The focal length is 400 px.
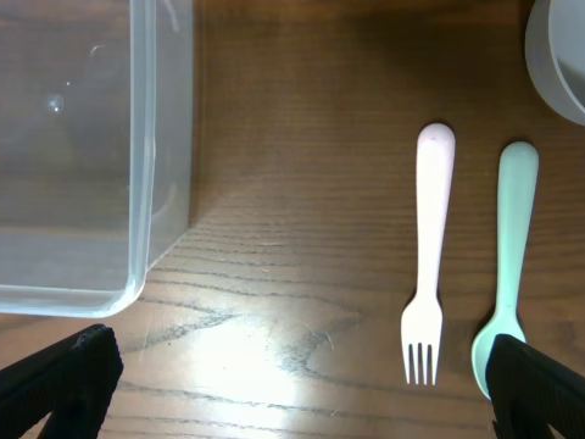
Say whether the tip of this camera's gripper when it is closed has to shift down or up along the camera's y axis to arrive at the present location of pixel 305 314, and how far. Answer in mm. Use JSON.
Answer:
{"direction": "down", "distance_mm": 27}

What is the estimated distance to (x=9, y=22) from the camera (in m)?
0.238

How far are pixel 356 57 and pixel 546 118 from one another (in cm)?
11.8

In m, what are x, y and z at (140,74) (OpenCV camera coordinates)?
(-0.058, -0.055, 0.150)

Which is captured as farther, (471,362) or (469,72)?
(471,362)

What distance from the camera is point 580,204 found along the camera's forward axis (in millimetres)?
237

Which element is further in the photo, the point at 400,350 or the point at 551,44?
the point at 400,350

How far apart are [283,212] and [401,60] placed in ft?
0.376

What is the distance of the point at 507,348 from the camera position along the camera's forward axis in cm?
8.6

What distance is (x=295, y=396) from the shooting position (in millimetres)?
267

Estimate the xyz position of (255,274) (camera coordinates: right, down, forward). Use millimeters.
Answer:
(-24, 36, 255)

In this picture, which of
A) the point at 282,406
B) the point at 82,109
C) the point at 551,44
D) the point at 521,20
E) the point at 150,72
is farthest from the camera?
the point at 282,406

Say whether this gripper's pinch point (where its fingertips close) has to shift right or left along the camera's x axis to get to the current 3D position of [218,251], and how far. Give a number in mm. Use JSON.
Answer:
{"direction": "left", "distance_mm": 48}

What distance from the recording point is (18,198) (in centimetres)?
25.5

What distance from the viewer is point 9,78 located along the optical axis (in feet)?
0.799

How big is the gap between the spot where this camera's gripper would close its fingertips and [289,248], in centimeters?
15.7

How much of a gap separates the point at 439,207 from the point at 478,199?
26 millimetres

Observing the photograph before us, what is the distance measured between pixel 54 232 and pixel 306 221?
164 millimetres

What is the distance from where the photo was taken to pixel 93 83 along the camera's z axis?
0.241m

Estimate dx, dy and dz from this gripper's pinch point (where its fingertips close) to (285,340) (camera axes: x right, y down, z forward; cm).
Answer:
(-0.5, 4.5, 16.6)

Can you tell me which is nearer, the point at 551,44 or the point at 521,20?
the point at 551,44

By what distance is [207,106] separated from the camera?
0.240 m

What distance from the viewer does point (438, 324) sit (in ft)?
0.819

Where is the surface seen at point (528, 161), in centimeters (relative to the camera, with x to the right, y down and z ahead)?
(13.8, -3.4, 22.8)

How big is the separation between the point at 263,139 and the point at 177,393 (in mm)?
181

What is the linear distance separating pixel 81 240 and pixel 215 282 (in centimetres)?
9.1

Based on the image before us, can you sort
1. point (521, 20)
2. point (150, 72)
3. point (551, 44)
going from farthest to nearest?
1. point (521, 20)
2. point (551, 44)
3. point (150, 72)
